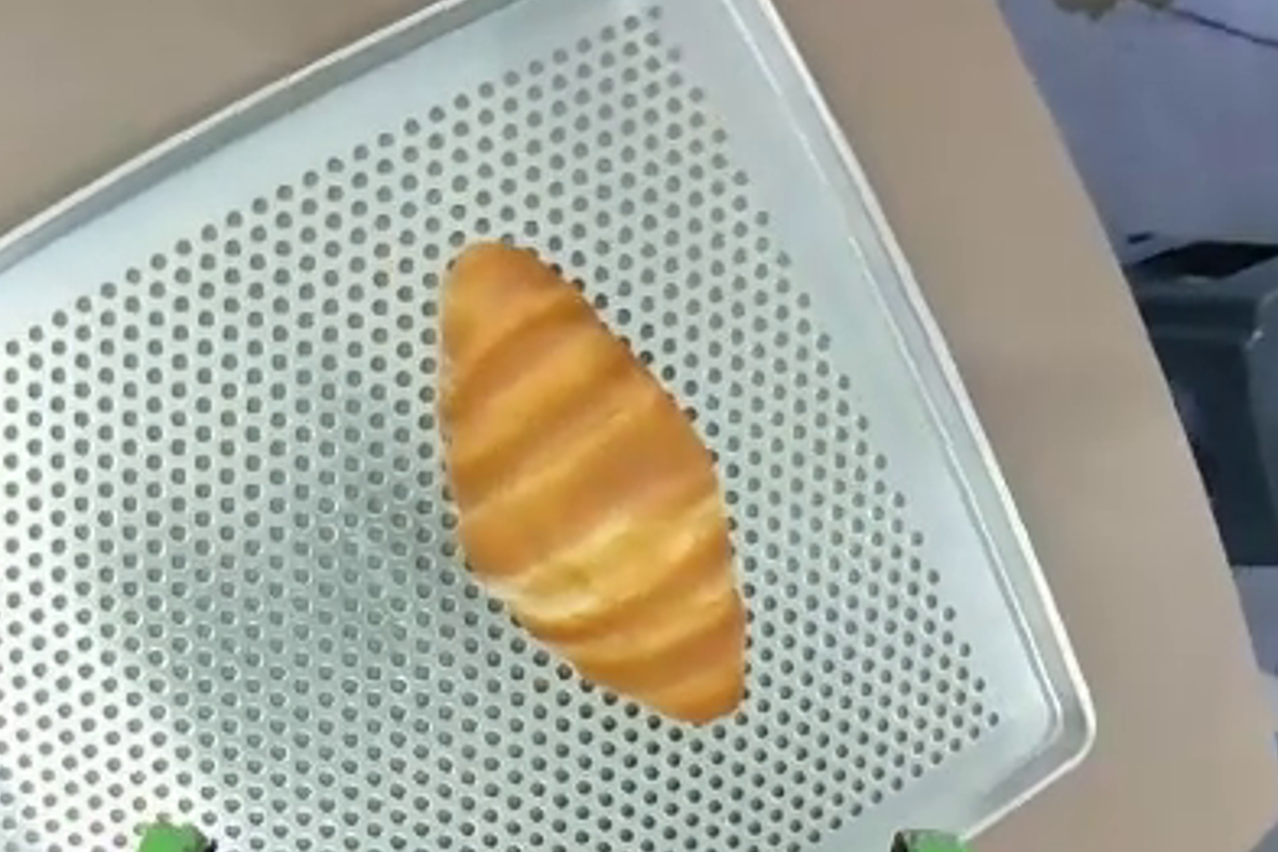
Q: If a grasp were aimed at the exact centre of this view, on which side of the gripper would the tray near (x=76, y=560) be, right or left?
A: left
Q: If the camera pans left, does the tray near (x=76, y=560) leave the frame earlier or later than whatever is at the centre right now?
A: later
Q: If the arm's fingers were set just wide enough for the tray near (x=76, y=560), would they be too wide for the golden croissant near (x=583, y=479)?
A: yes
